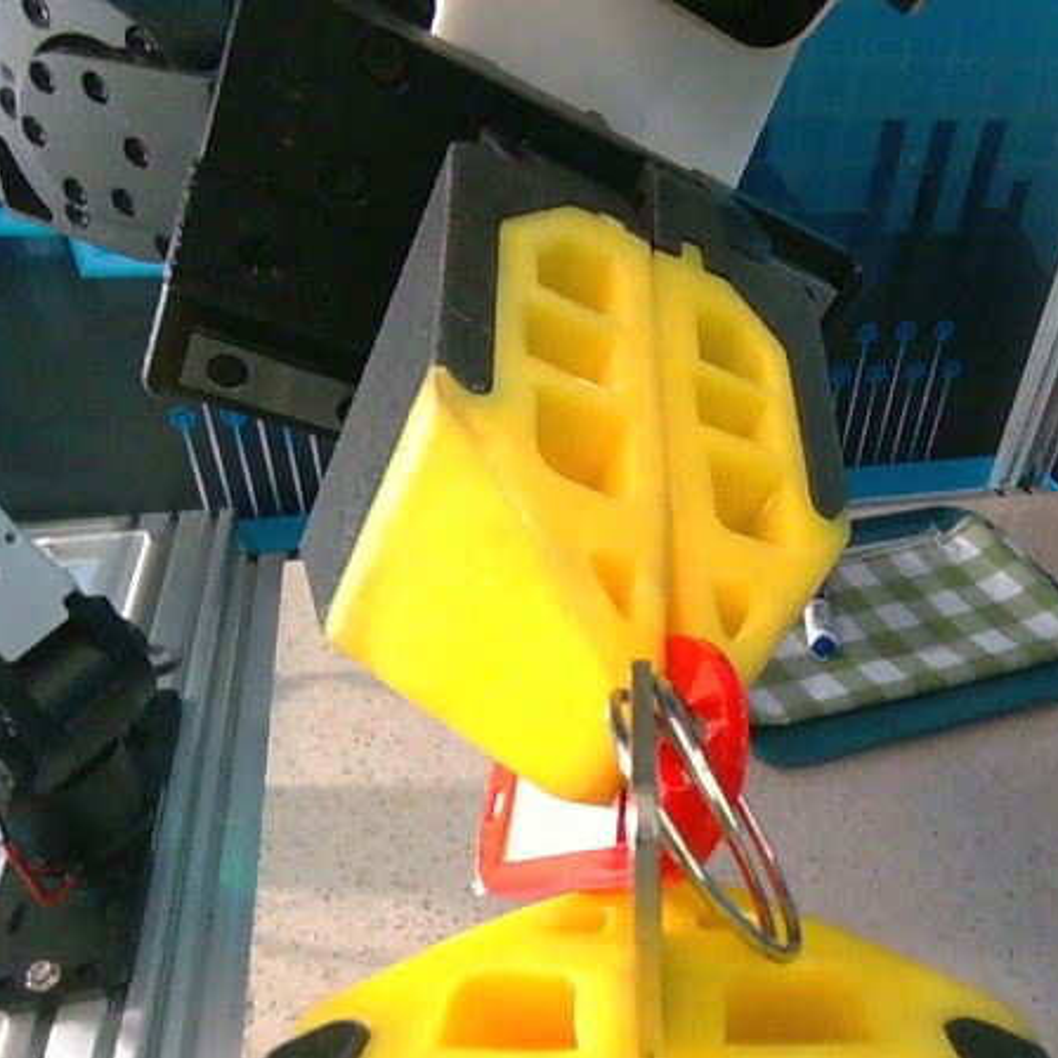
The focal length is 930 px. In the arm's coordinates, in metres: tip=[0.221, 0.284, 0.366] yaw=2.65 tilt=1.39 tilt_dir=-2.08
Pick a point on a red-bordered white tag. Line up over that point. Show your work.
Red-bordered white tag: at (553, 856)
Where the gripper would land: (652, 919)
Offset right in the image ≈ -0.010 m
Offset up in the image ≈ 0.005 m
Image right, in the arm's axes = (cos(yaw), sin(yaw)) = (cos(2.65), sin(2.65)) = (-0.882, 0.472)
Image up, in the arm's axes = (-sin(yaw), cos(yaw)) = (-0.472, -0.882)
Move = offset right × image right + offset up × image up = -0.010 × (-0.882, 0.472) + 0.005 × (-0.472, -0.882) = (0.006, -0.009) m
Target = tip + move = (0.221, 0.284) + (0.006, -0.009) = (0.227, 0.275) m
Distance to move = √(0.006² + (-0.009)²) = 0.011 m
Lined up before moving (within 0.02 m)? 0.011 < 0.02, so yes
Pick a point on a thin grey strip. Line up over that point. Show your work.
Thin grey strip: at (641, 863)
Where the gripper would land: (652, 919)
Offset right in the image ≈ -0.003 m
Offset up in the image ≈ -0.012 m, after correcting for the viewing angle (in raw pixels, the point is above the landing spot)
Image right, in the arm's axes = (cos(yaw), sin(yaw)) = (cos(2.65), sin(2.65)) = (-0.882, 0.472)
Image up, in the arm's axes = (-sin(yaw), cos(yaw)) = (-0.472, -0.882)
Move = offset right × image right + offset up × image up = -0.003 × (-0.882, 0.472) + (-0.012) × (-0.472, -0.882) = (0.008, 0.009) m
Target = tip + move = (0.221, 0.284) + (0.008, 0.009) = (0.229, 0.293) m
Distance to move = √(0.008² + 0.009²) = 0.012 m
Lined up before moving (within 0.02 m)? 0.012 < 0.02, so yes
